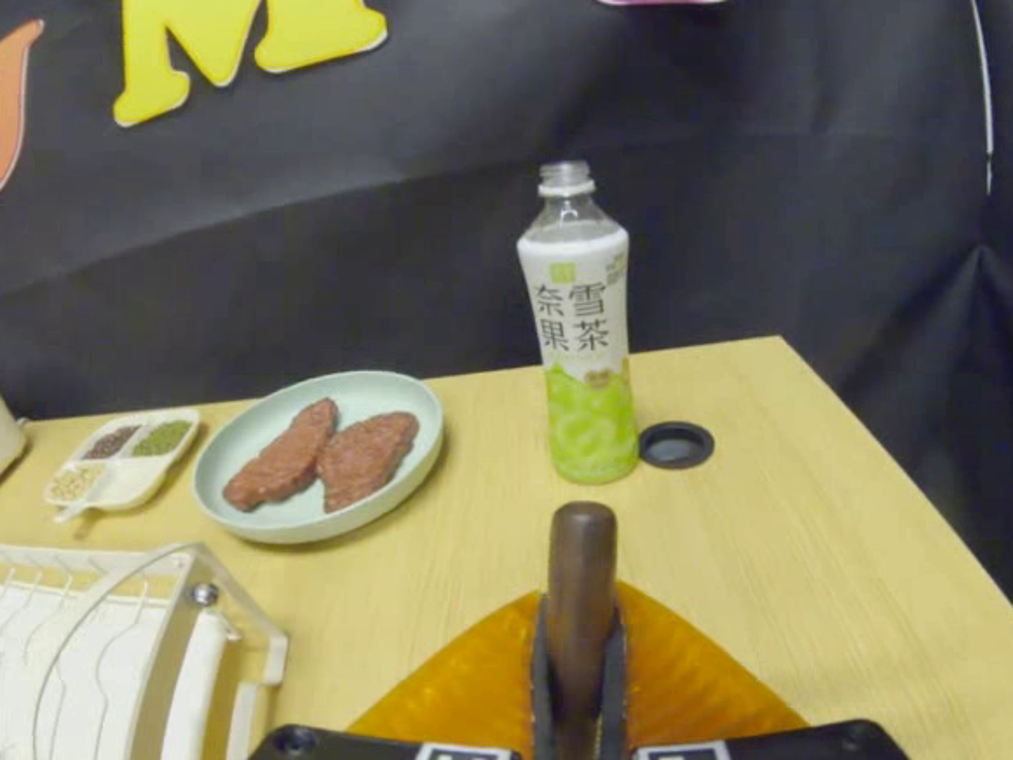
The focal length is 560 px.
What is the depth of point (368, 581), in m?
0.293
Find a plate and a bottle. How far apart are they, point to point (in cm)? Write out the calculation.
Plate: at (365, 391), depth ~ 46.3 cm
Bottle: at (574, 243), depth ~ 27.6 cm
Difference in the image plane ~ 20.4 cm
Depth difference = 46.3 - 27.6 = 18.7 cm
Total distance = sqrt(difference in the image plane**2 + depth difference**2) = sqrt(20.4**2 + 18.7**2) = 27.7 cm
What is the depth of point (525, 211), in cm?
54.0
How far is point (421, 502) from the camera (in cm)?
35.7
